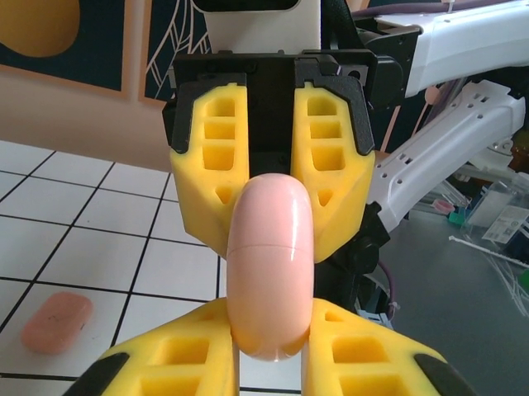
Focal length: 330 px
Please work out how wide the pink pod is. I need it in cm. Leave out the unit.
2
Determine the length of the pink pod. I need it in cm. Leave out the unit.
4
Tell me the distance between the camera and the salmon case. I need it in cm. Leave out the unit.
30
